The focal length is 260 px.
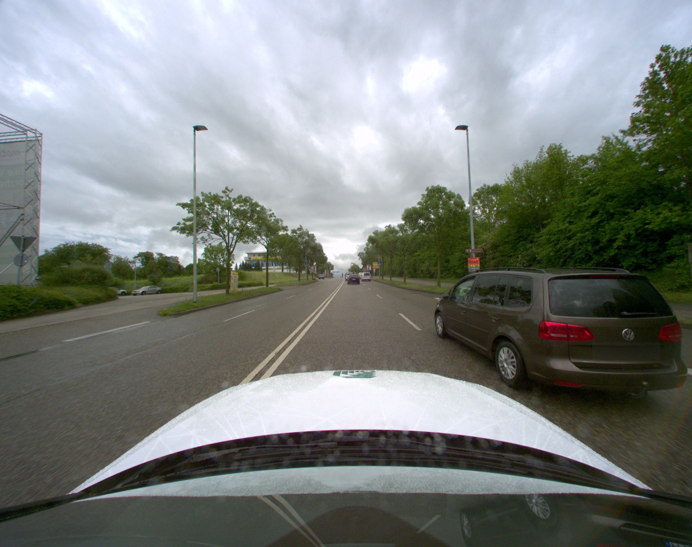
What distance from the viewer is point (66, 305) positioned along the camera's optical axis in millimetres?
13513

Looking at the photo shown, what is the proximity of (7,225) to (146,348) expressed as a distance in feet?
58.8

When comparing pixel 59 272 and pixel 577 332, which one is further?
pixel 59 272

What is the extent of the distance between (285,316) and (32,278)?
15305 millimetres

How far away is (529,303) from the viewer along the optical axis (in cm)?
328

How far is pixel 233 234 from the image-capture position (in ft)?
60.6

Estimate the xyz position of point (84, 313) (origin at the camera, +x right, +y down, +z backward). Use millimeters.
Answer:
(-12253, 1903, -11927)

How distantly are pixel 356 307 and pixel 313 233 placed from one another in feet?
125

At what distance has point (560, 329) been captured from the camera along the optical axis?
2.70 metres

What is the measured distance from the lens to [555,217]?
15.5 m

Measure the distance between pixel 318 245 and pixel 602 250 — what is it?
125 ft

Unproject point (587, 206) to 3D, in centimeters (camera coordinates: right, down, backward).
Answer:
(1189, -324, -1302)

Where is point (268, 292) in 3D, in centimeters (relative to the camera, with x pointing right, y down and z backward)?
(-794, 193, -2489)

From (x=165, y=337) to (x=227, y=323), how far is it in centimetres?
204

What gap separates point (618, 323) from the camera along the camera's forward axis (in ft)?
7.95

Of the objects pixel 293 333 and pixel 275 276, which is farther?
pixel 275 276

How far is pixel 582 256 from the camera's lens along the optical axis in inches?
533

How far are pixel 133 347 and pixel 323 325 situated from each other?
461cm

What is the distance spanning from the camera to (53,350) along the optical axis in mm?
6291

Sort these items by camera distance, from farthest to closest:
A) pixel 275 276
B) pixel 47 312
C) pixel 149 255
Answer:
pixel 149 255 > pixel 275 276 > pixel 47 312

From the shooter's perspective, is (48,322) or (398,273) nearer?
(48,322)

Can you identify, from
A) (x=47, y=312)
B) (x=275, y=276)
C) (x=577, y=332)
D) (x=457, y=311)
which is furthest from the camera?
(x=275, y=276)

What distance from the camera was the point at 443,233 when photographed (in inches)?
747
